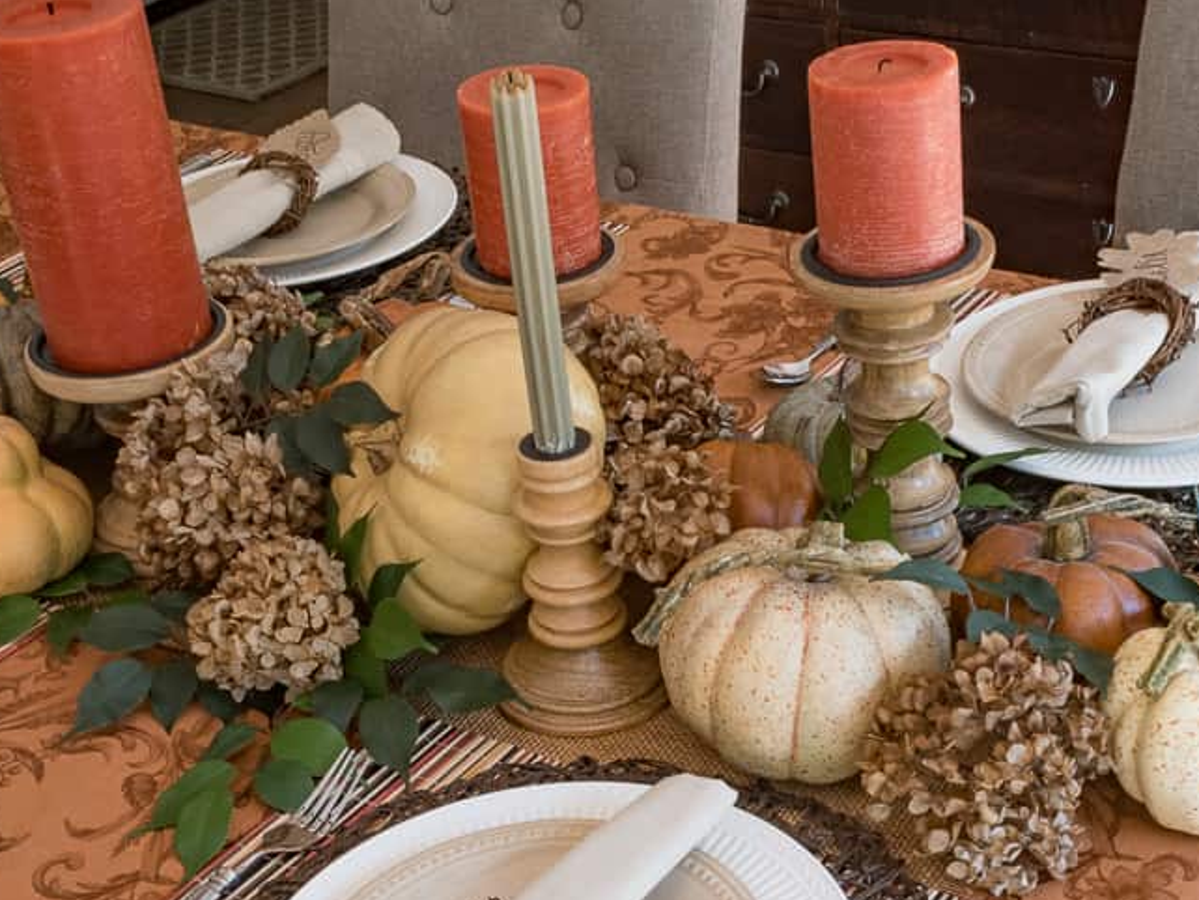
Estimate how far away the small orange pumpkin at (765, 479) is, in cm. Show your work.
Edge pixels: (708, 469), (815, 469)
Physical span ≈ 5.7 cm
Span in the image = 815 − 708 = 107 px
Focal length ≈ 1700 px
Depth = focal length × physical span / span in the image = 1700 × 5.7 / 107 = 90.6 cm
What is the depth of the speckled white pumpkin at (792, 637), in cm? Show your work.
Edge pixels: (894, 546), (723, 761)
Physical span ≈ 12.9 cm
Span in the image = √((894 − 723)² + (761 − 546)²) = 275 px
Depth = focal length × physical span / span in the image = 1700 × 12.9 / 275 = 79.7 cm
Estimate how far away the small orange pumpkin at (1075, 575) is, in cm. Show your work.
Edge pixels: (968, 546), (1156, 616)
Physical span ≈ 9.8 cm
Span in the image = √((1156 − 968)² + (616 − 546)²) = 201 px
Depth = focal length × physical span / span in the image = 1700 × 9.8 / 201 = 82.9 cm
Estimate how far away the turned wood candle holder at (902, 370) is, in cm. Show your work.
Edge pixels: (958, 254), (956, 563)
Physical span ≈ 15.7 cm
Span in the image = √((958 − 956)² + (563 − 254)²) = 309 px
Depth = focal length × physical span / span in the image = 1700 × 15.7 / 309 = 86.4 cm
